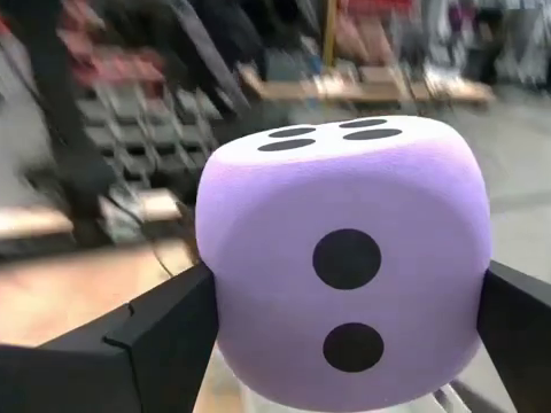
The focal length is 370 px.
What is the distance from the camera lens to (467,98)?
2.590 m

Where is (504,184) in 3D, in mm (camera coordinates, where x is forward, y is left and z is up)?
(3054, -1992, 196)

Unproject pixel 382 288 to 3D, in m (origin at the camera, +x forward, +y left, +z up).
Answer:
(0.090, -0.027, -0.020)

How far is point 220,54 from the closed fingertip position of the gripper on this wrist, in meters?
0.215

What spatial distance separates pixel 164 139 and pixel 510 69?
5.726 meters

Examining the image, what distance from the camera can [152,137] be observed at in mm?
2187

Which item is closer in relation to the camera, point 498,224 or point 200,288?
point 200,288

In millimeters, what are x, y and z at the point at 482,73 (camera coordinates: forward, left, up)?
(5624, -3300, 2114)

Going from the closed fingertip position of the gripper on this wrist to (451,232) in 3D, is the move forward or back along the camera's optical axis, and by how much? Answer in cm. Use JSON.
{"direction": "back", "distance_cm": 2.2}

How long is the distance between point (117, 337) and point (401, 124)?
0.085m

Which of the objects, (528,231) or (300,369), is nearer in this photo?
(300,369)

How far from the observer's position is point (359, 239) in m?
0.088

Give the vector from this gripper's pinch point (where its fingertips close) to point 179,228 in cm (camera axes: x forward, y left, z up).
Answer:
(59.6, 19.5, -2.2)

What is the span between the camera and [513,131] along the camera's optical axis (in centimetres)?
442.7

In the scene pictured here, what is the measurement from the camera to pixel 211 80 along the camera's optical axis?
0.275 metres

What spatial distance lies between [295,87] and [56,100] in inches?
72.57

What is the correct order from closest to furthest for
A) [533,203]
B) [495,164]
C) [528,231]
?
[528,231] < [533,203] < [495,164]

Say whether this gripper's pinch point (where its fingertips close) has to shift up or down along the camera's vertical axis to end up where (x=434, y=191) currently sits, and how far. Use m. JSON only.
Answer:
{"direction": "up", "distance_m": 0.023}

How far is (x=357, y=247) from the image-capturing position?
3.47 inches

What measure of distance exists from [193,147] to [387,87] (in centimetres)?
133.2

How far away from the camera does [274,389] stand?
99 millimetres

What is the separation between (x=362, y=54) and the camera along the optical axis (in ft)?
10.439

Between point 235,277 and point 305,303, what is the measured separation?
1.9cm

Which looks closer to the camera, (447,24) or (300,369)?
(300,369)

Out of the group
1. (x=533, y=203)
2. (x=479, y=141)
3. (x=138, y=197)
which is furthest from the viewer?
(x=479, y=141)

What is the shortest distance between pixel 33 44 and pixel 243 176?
558 mm

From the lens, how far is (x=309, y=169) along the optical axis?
0.086 metres
